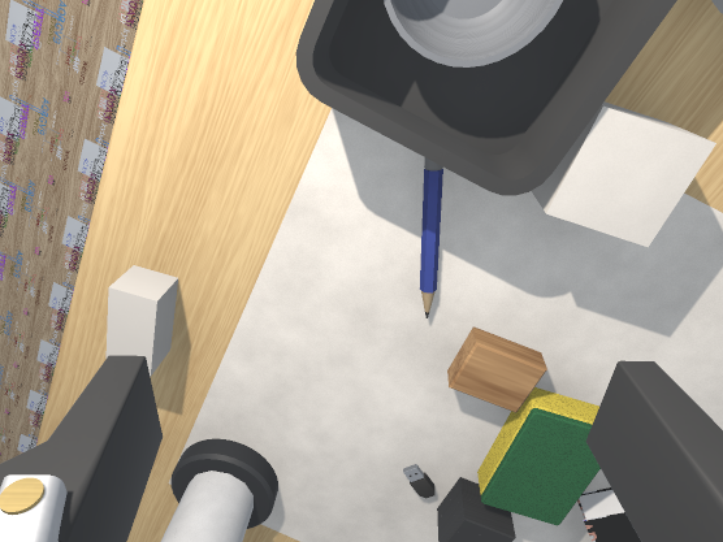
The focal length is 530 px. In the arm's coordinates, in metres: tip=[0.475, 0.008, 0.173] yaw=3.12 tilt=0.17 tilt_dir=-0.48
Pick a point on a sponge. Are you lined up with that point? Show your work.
Sponge: at (541, 458)
Where the gripper would land: (404, 130)
Error right in the image ≈ 0.108 m
Error up in the image ≈ -0.206 m
Image right, in the arm's axes = (cos(yaw), sin(yaw)) = (cos(3.12), sin(3.12)) = (-1.000, 0.022)
Image up, in the arm's axes = (-sin(yaw), cos(yaw)) = (-0.022, -1.000)
Move = error right × image right + error up × image up = 0.108 × (-1.000, 0.022) + (-0.206) × (-0.022, -1.000) = (-0.103, 0.208) m
Goal = tip + move = (0.475, 0.008) + (-0.103, 0.208) = (0.372, 0.216) m
Length of the move = √((-0.103)² + 0.208²) = 0.232 m
Lined up (within 0.02 m)? 0.232 ≥ 0.02, so no
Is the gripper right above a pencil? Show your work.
Pencil: at (431, 232)
Where the gripper would land: (404, 130)
Error right in the image ≈ 0.020 m
Error up in the image ≈ -0.058 m
Image right, in the arm's axes = (cos(yaw), sin(yaw)) = (cos(3.12), sin(3.12)) = (-1.000, 0.022)
Image up, in the arm's axes = (-sin(yaw), cos(yaw)) = (-0.022, -1.000)
Move = error right × image right + error up × image up = 0.020 × (-1.000, 0.022) + (-0.058) × (-0.022, -1.000) = (-0.019, 0.058) m
Goal = tip + move = (0.475, 0.008) + (-0.019, 0.058) = (0.456, 0.066) m
Length of the move = √((-0.019)² + 0.058²) = 0.061 m
Lined up (within 0.02 m)? 0.061 ≥ 0.02, so no
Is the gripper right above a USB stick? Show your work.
USB stick: at (420, 481)
Where the gripper would land: (404, 130)
Error right in the image ≈ 0.034 m
Error up in the image ≈ -0.266 m
Image right, in the arm's axes = (cos(yaw), sin(yaw)) = (cos(3.12), sin(3.12)) = (-1.000, 0.022)
Image up, in the arm's axes = (-sin(yaw), cos(yaw)) = (-0.022, -1.000)
Move = error right × image right + error up × image up = 0.034 × (-1.000, 0.022) + (-0.266) × (-0.022, -1.000) = (-0.028, 0.267) m
Goal = tip + move = (0.475, 0.008) + (-0.028, 0.267) = (0.447, 0.275) m
Length of the move = √((-0.028)² + 0.267²) = 0.268 m
Lined up (within 0.02 m)? 0.268 ≥ 0.02, so no
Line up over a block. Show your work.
Block: at (496, 369)
Where the gripper would land: (404, 130)
Error right in the image ≈ 0.070 m
Error up in the image ≈ -0.144 m
Image right, in the arm's axes = (cos(yaw), sin(yaw)) = (cos(3.12), sin(3.12)) = (-1.000, 0.022)
Image up, in the arm's axes = (-sin(yaw), cos(yaw)) = (-0.022, -1.000)
Move = error right × image right + error up × image up = 0.070 × (-1.000, 0.022) + (-0.144) × (-0.022, -1.000) = (-0.067, 0.146) m
Goal = tip + move = (0.475, 0.008) + (-0.067, 0.146) = (0.408, 0.154) m
Length of the move = √((-0.067)² + 0.146²) = 0.161 m
Lined up before the move (within 0.02 m)? 0.161 ≥ 0.02, so no
